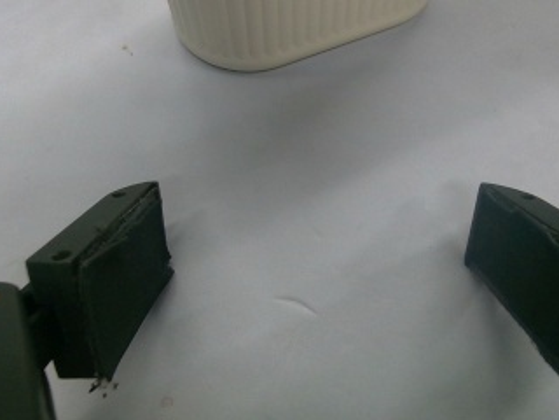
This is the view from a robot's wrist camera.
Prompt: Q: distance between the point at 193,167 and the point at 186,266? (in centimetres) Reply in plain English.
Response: approx 3.1 cm

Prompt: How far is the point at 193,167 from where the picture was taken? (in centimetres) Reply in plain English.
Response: Around 11.5 cm.

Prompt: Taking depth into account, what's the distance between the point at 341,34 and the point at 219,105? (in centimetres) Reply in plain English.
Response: approx 4.9 cm

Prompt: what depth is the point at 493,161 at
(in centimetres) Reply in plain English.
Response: Close to 11.4 cm.

